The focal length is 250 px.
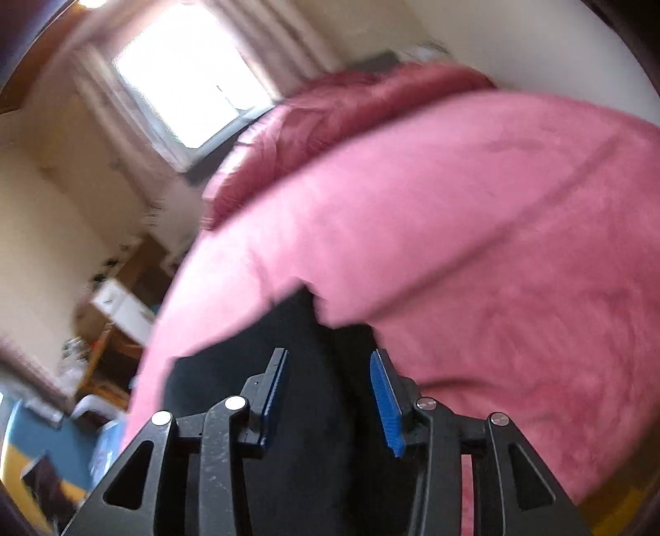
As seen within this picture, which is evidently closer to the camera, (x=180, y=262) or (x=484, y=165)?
(x=484, y=165)

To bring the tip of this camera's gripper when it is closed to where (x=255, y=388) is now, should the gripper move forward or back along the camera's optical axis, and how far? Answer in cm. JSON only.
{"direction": "back", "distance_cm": 4.1}

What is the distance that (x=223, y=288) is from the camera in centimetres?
53.1

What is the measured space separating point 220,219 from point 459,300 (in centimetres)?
116.6

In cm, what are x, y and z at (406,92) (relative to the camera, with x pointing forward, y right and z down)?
(84.7, 35.5, -87.8)

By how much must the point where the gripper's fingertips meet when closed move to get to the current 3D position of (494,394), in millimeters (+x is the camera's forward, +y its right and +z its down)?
(21, 125, 43)

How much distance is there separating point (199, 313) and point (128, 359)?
1326mm

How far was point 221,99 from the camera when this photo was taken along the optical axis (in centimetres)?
152.9

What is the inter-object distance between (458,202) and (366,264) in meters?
0.16

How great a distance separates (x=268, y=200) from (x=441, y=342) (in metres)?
0.82

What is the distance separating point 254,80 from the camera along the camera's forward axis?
1.39 meters

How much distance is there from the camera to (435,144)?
475 mm

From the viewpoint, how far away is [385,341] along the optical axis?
238 mm

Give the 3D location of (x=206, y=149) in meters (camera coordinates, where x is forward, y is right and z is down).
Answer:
(1.538, -0.902, -1.039)

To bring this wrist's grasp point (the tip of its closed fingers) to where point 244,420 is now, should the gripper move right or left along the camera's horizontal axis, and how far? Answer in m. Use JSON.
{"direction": "left", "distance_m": 0.028}

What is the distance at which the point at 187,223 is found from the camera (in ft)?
6.04

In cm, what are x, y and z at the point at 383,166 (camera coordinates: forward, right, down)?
(52.7, 12.9, -28.2)

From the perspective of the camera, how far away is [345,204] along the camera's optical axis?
0.48 m

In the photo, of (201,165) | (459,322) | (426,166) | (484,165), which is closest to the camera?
(459,322)

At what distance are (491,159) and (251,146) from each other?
109.2 cm

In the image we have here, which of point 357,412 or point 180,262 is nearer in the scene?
point 357,412

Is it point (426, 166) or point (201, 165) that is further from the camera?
point (201, 165)

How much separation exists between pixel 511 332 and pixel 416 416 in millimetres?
159

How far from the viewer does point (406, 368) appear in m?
0.21

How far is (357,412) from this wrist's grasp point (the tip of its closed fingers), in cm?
8.6

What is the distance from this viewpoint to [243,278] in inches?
19.89

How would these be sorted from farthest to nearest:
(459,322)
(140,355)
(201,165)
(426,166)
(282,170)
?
(201,165)
(140,355)
(282,170)
(426,166)
(459,322)
